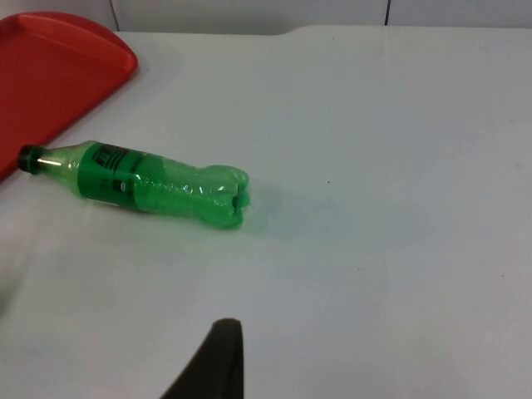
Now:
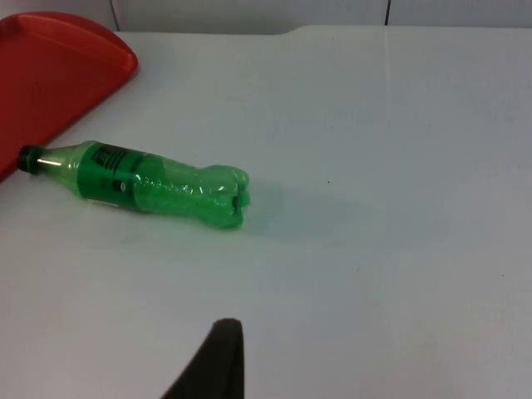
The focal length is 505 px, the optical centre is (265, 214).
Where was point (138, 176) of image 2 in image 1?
[138, 176]
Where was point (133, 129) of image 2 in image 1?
[133, 129]
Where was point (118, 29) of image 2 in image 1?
[118, 29]
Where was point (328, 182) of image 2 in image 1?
[328, 182]
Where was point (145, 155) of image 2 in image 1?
[145, 155]
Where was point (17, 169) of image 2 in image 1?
[18, 169]
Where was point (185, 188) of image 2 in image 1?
[185, 188]
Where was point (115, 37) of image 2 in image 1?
[115, 37]
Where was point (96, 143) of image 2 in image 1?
[96, 143]
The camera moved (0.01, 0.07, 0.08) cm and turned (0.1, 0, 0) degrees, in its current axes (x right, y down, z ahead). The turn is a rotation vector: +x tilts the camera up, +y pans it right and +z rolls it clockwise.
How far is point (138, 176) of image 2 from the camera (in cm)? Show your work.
Same point in image 1: (138, 176)
Lens distortion: small
With the camera's turn undone = (138, 176) rotated by (-0.1, 0, 0) degrees = (138, 177)
Disparity in y = 177 − 176 = 1 px, too small to triangulate
Estimated depth ≈ 46.6 cm
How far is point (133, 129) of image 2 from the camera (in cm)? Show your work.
Same point in image 1: (133, 129)
Lens distortion: small
With the camera's turn undone = (133, 129) rotated by (-0.1, 0, 0) degrees = (133, 130)
Disparity in y = 130 − 129 = 1 px, too small to triangulate
Estimated depth ≈ 59.6 cm
